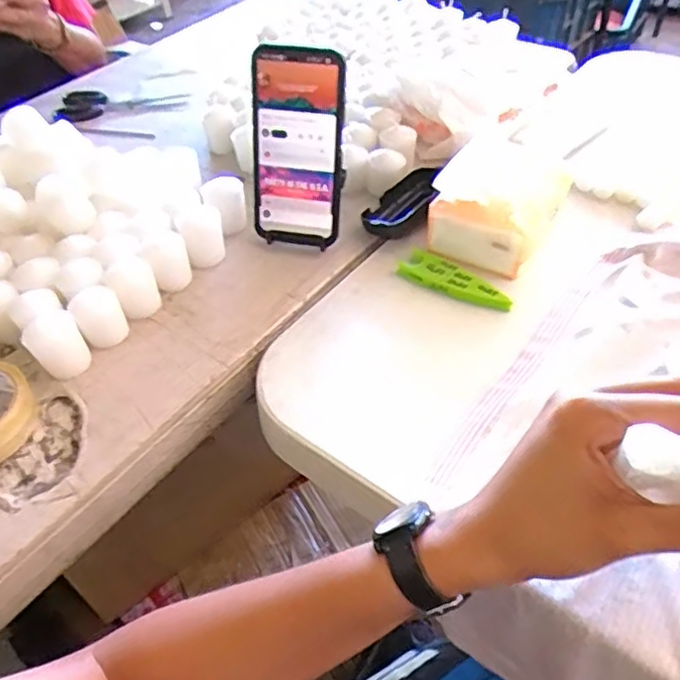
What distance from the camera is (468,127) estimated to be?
61.4 cm

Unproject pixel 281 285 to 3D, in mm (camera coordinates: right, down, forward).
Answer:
(-51, -49, 547)

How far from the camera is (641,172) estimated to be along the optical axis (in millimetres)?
665

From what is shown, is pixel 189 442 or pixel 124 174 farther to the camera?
pixel 124 174

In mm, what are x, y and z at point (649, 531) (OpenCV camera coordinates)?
(120, 74, 239)

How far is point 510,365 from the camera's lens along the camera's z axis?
1.569ft

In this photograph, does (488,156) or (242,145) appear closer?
(488,156)

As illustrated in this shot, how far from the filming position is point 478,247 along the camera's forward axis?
21.21 inches

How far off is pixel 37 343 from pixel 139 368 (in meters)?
0.076

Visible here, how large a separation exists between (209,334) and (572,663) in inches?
13.65

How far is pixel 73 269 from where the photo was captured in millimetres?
508

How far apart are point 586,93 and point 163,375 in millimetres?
602

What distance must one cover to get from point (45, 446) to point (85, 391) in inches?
2.04

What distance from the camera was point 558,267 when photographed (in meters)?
0.553

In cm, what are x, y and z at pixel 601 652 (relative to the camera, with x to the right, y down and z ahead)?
(14.3, 17.1, 33.8)

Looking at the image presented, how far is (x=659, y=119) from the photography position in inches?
29.63

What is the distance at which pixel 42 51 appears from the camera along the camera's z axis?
101.8 cm

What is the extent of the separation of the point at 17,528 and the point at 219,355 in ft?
0.607

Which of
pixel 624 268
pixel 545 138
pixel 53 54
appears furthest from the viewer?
pixel 53 54

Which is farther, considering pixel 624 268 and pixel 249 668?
pixel 624 268

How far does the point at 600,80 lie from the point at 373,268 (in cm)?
47.5

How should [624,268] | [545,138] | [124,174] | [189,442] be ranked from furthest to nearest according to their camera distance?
[545,138] > [124,174] > [624,268] > [189,442]

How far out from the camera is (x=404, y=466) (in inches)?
17.49
